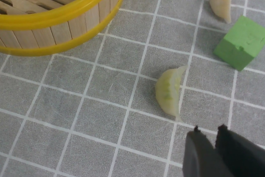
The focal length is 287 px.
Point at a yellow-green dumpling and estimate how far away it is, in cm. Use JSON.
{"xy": [169, 91], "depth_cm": 28.0}
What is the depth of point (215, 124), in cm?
28.5
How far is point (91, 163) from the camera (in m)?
0.28
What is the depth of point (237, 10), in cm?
33.9
